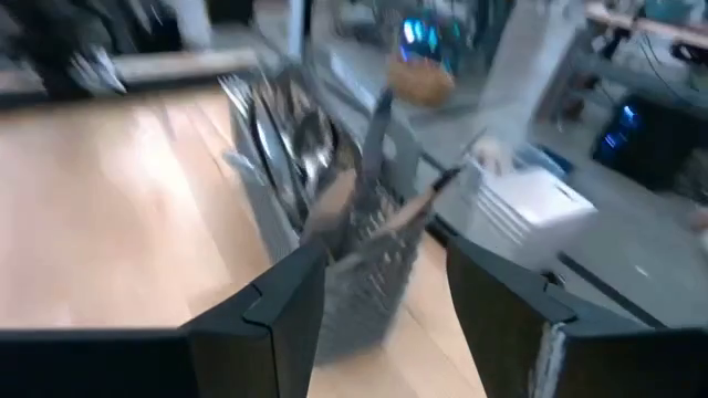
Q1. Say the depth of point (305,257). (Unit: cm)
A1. 9.0 centimeters.

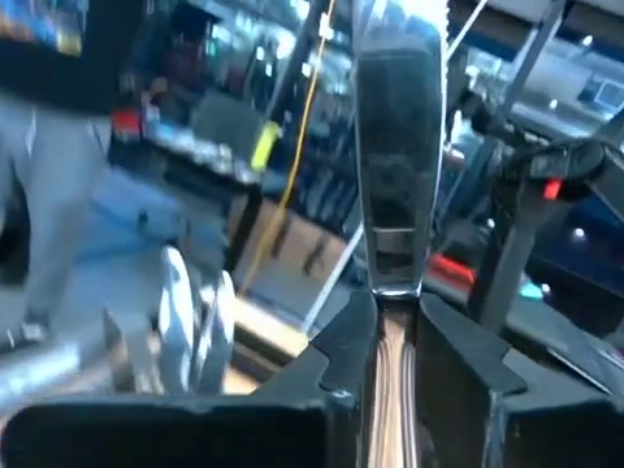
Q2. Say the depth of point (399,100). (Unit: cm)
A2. 7.6 centimeters.

